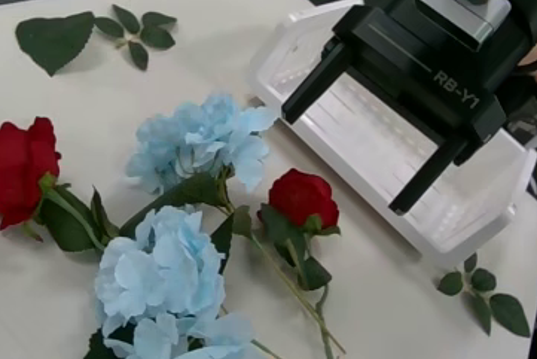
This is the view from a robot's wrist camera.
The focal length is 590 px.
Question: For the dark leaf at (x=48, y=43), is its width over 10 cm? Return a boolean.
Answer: False

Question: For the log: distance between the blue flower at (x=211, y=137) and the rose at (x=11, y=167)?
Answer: 16.2 cm

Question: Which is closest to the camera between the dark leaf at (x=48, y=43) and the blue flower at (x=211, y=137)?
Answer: The blue flower

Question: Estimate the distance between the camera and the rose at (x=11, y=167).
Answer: 44.2 cm

